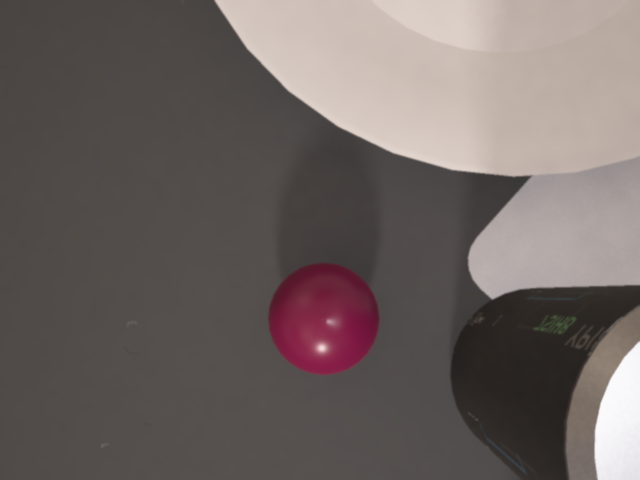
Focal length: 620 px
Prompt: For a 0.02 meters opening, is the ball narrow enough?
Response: No.

